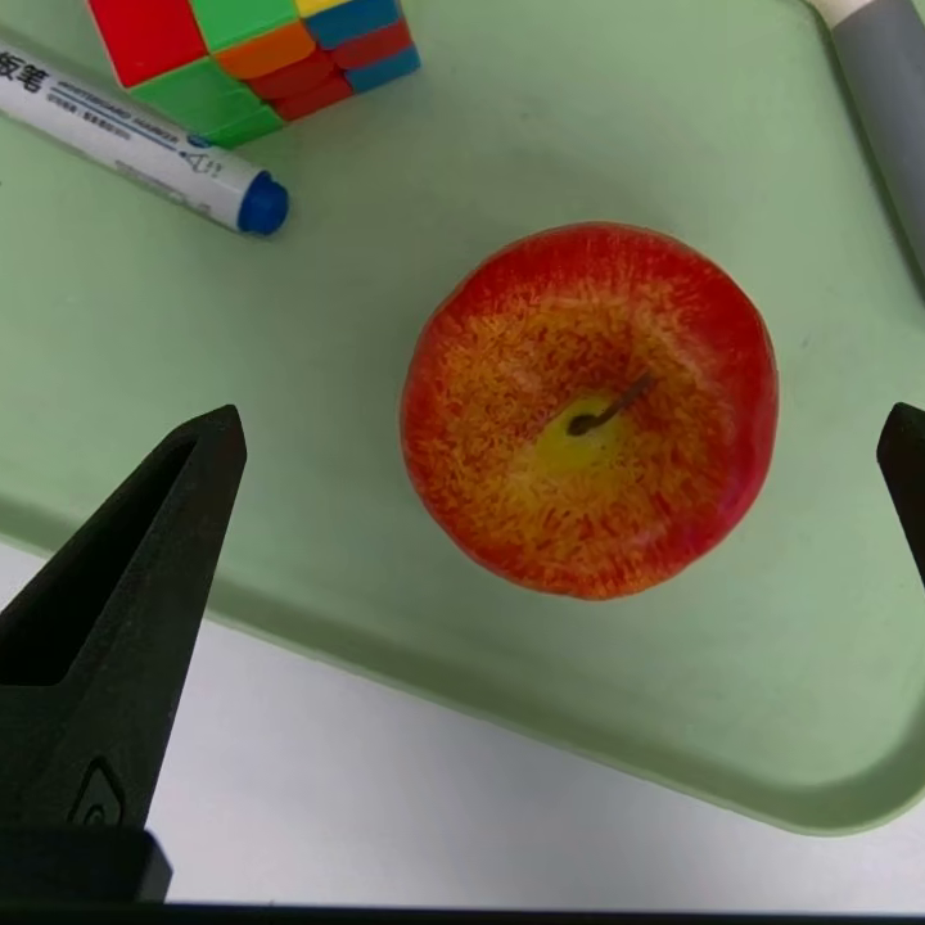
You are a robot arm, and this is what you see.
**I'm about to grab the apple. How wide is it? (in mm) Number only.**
72

